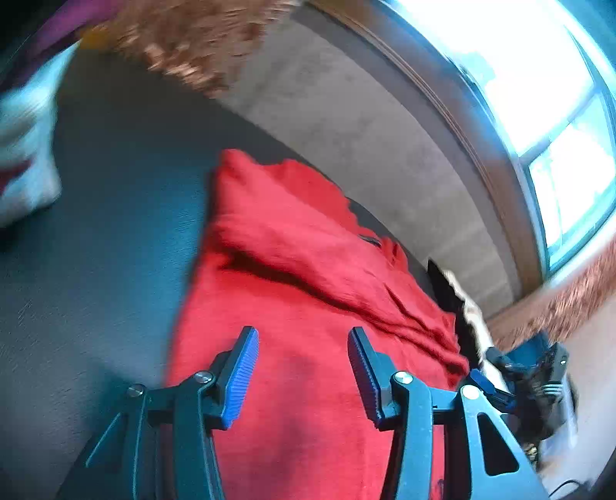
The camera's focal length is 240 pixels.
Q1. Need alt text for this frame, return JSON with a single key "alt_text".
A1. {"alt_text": "Wrist camera view of open gripper fingers with blue pads over a red cloth on a dark table, with a bright window behind"}

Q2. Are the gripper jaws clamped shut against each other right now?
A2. No, they're apart.

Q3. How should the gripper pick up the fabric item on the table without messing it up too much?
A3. Pinch a raised fold or edge gently and lift slowly so the cloth doesn't drag or bunch up.

Q4. What's nearer the camera in this picture, the pale grey wall at pixel 366,127 or point 439,224?
A4. pale grey wall at pixel 366,127

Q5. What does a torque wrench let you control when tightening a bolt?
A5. How much torque is applied

Q6. What's the depth of point 320,164 in this frame? Report lengths in inches. Number only.
A6. 20

